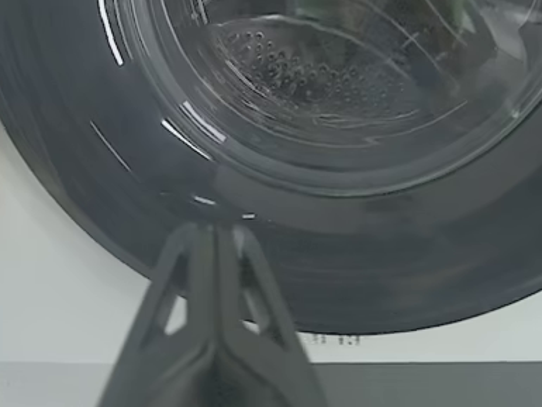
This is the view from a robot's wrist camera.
Checking: how far is point <199, 211> from my camera right now in mm? No need to be exact.
495
how far away is point <135, 147> from the camera in this shot
Use mm. No need to be exact.
490
From where this photo was taken, how far away is point <417, 97> in mm? No need to be exact.
467
